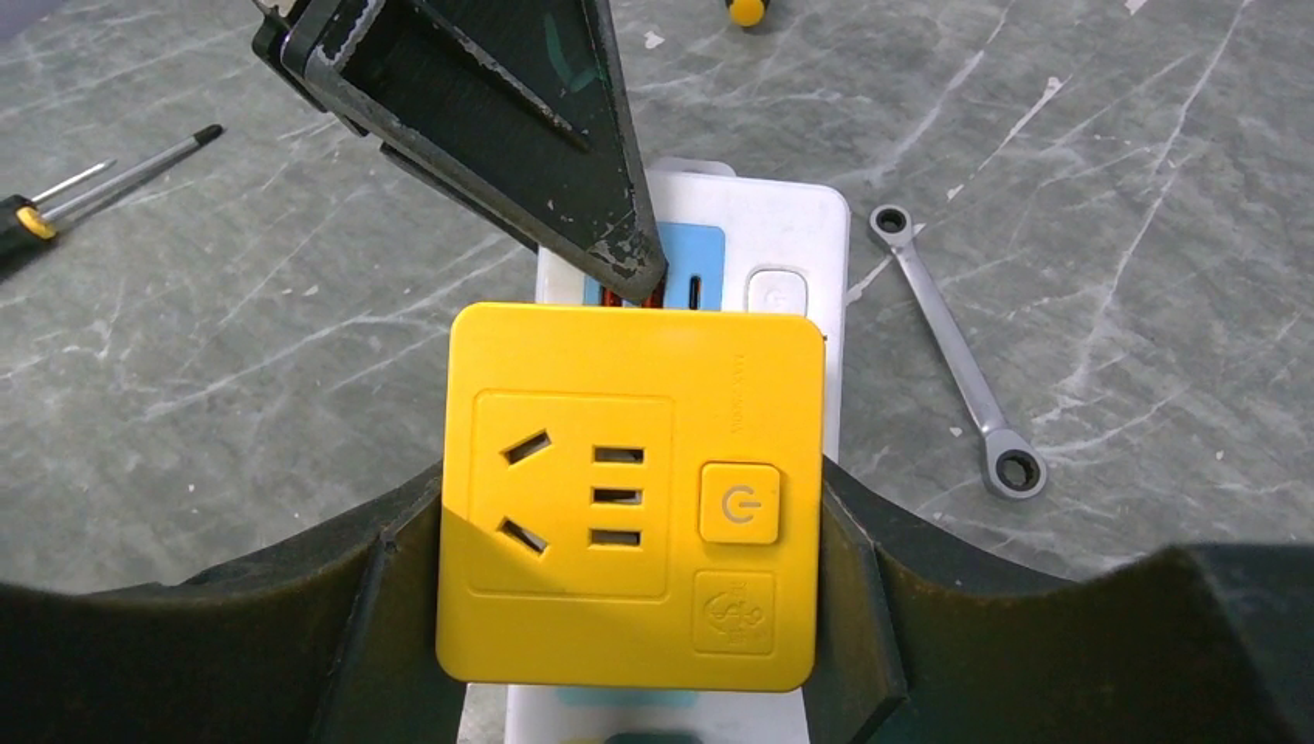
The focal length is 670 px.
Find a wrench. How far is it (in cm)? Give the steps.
Position in the image: (961, 357)
Edges: (873, 211), (1028, 497)
Apparent size = √((1028 - 873)² + (497 - 211)²) = 325 px
Physical size ≈ 13.7 cm
Depth = focal length · physical size / apparent size = 670 · 13.7 / 325 = 28.2 cm
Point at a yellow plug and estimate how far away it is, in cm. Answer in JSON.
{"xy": [628, 496], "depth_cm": 10.3}
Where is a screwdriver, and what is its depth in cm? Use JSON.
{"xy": [137, 169], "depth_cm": 35.8}
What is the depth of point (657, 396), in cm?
10.2
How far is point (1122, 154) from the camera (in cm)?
31.1
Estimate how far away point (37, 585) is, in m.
0.290
